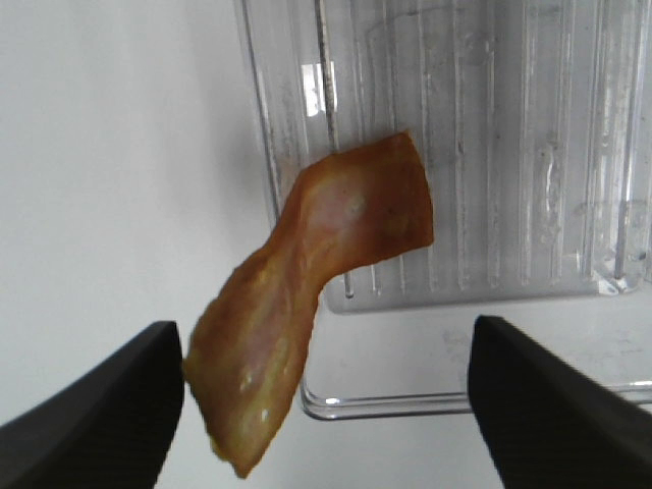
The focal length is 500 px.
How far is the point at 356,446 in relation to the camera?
8.72 inches

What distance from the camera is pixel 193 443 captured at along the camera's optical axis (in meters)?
0.225

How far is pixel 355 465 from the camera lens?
22.5cm

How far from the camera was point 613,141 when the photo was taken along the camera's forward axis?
0.171 m

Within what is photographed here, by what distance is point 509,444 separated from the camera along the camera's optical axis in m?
0.101

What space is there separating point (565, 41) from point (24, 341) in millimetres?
234

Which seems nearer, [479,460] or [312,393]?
[312,393]

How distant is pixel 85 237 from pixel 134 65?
6.9 cm

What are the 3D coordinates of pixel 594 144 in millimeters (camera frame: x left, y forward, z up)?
(-92, 172, 26)

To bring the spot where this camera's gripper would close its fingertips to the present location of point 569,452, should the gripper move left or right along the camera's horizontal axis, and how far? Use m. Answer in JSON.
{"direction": "right", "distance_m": 0.038}

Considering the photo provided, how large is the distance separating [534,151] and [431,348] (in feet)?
0.253

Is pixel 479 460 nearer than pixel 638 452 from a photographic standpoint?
No

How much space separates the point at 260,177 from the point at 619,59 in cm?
12.5

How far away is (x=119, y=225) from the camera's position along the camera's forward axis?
19.2 centimetres

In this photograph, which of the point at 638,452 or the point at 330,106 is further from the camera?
the point at 330,106

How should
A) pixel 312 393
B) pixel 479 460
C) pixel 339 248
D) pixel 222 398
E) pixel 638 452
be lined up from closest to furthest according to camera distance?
pixel 638 452 → pixel 222 398 → pixel 312 393 → pixel 339 248 → pixel 479 460

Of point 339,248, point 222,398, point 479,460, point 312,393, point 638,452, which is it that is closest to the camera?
point 638,452

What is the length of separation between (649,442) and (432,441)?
6.41 inches

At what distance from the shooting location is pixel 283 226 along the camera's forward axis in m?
0.136

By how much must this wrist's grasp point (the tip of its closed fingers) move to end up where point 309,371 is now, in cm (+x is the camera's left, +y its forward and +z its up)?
(0.5, 4.8, -1.8)

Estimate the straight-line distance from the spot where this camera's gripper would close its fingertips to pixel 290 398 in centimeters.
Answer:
2.1

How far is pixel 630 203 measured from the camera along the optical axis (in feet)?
0.585

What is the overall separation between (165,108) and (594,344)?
0.166 m

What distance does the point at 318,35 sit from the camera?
16.6 cm

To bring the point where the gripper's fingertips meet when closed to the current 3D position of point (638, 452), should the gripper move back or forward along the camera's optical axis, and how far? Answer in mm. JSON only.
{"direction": "back", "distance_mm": 55}

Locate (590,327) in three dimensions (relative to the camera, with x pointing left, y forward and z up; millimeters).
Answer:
(-94, 179, -37)

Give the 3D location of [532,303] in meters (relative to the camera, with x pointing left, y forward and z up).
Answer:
(-0.080, 0.194, -0.031)
